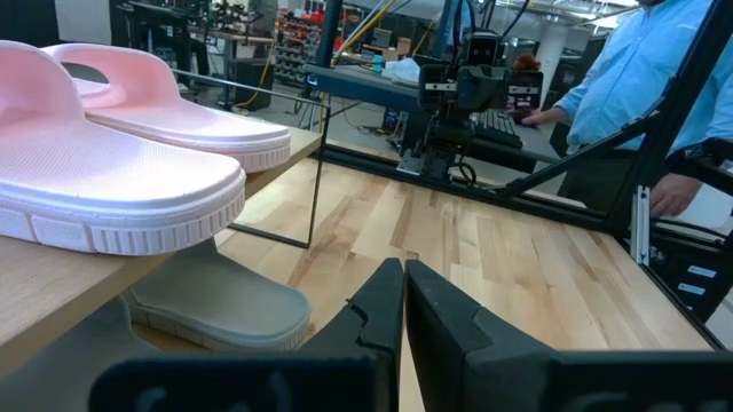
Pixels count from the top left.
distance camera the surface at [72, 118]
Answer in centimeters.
approx. 23.0 cm
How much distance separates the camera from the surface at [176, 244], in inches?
approx. 6.4 in
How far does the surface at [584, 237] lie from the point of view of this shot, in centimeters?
approx. 66.8 cm
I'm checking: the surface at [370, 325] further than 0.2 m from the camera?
no
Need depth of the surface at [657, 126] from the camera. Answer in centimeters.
approx. 64.7 cm
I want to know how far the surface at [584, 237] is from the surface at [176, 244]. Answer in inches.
approx. 27.4 in
